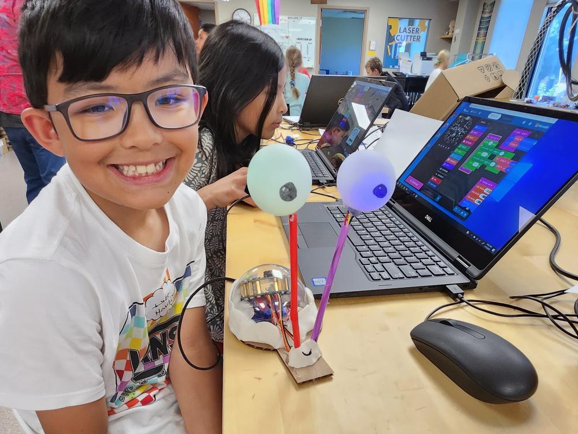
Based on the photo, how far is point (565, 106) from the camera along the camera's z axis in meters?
1.38

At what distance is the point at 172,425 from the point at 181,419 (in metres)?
0.02

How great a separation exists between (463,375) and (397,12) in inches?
298

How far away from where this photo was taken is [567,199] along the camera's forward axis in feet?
3.28

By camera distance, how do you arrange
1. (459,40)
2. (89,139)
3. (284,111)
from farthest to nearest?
1. (459,40)
2. (284,111)
3. (89,139)

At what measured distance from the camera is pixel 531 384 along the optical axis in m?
0.38

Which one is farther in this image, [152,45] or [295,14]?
[295,14]

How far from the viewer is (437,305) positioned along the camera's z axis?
1.80 ft

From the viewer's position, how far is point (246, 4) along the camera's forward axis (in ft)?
20.1

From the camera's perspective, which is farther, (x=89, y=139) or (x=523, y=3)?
(x=523, y=3)

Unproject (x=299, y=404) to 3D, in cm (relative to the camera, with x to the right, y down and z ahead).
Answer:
(1, 21, 38)

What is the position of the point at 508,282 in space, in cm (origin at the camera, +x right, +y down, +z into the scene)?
(40, 12, 62)

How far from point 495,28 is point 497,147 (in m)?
6.82

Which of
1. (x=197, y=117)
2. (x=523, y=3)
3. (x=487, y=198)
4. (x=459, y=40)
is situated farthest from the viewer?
(x=459, y=40)

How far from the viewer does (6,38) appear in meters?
1.56

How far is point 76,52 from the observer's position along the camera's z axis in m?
0.43

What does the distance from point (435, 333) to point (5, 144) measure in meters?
5.37

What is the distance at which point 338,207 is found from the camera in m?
0.85

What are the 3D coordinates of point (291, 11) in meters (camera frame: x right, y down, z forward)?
(0.05, -3.60, 6.27)

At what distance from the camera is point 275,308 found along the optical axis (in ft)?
1.59

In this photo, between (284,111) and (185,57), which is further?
(284,111)

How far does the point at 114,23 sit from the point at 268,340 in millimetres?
451

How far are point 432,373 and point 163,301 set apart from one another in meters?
0.45
